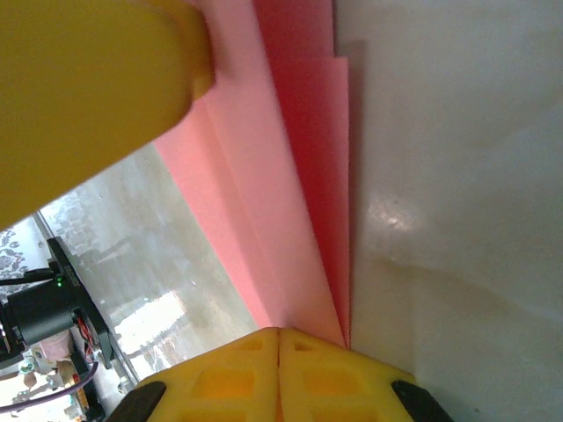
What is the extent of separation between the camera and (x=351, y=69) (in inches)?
2.19

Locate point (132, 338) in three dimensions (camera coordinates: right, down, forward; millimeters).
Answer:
(-114, 94, 261)

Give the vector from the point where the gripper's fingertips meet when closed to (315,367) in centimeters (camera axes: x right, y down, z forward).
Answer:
(0.6, -0.4, -2.4)

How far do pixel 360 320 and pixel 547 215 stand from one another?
0.132 ft

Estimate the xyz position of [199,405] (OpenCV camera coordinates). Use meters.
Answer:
(-0.014, 0.032, 0.057)

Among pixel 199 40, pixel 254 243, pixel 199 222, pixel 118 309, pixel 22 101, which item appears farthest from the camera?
pixel 118 309

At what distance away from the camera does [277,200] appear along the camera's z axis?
0.074 meters

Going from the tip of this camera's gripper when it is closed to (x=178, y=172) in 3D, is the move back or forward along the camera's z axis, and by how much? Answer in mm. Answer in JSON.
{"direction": "forward", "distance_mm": 18}

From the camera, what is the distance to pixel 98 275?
0.968 feet

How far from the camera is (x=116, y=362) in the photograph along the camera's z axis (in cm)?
37.3

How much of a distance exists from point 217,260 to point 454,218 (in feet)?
0.257

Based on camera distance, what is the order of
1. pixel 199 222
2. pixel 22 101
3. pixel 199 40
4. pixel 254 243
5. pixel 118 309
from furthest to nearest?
pixel 118 309 > pixel 199 222 > pixel 254 243 > pixel 199 40 > pixel 22 101

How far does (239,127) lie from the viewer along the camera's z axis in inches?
2.86

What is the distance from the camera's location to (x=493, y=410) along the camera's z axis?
5.5cm

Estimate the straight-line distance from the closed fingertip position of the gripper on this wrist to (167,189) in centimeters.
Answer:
7.0

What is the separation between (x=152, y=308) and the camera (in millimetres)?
191

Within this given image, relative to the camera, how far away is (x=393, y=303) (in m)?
0.063

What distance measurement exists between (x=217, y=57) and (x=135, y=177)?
98 mm

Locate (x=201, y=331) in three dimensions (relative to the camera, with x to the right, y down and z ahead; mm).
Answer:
(-33, 48, 143)

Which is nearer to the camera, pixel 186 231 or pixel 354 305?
pixel 354 305

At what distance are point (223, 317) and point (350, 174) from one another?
82 mm

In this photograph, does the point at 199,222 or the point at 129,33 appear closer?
the point at 129,33

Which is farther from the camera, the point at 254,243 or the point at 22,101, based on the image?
the point at 254,243

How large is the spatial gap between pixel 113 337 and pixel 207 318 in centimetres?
25.8

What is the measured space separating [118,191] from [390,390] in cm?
15.9

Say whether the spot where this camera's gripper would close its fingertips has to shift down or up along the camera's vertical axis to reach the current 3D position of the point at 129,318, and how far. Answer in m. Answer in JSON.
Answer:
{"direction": "down", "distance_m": 0.040}

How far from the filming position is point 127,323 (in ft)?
0.853
